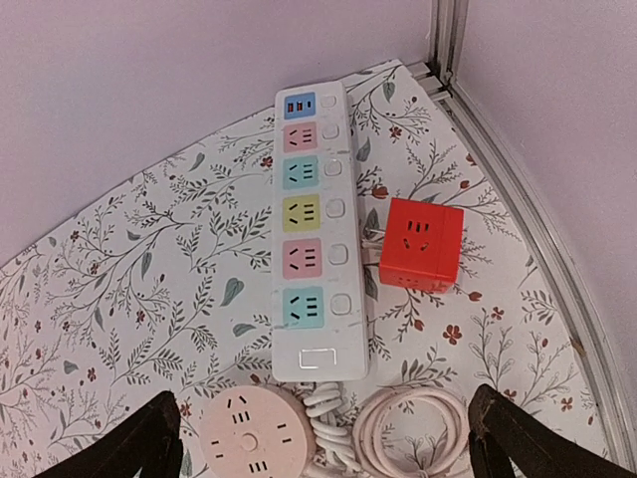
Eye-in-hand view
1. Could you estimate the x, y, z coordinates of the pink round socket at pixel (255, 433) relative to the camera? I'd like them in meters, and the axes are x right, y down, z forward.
(-0.053, 0.161, 0.243)
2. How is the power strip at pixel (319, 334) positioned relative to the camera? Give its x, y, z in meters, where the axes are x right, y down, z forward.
(0.000, 0.077, 0.263)
